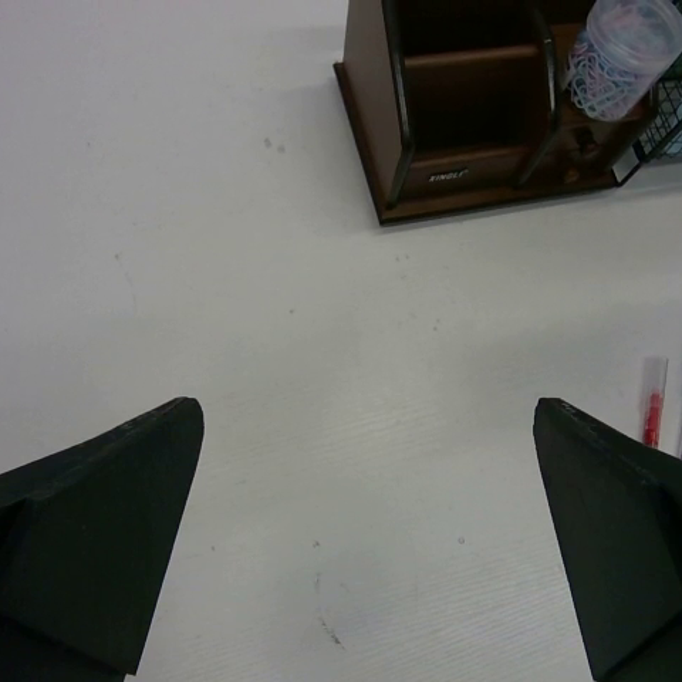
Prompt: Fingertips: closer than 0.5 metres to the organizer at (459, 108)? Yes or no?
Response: yes

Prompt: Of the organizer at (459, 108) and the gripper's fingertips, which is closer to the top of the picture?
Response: the organizer at (459, 108)

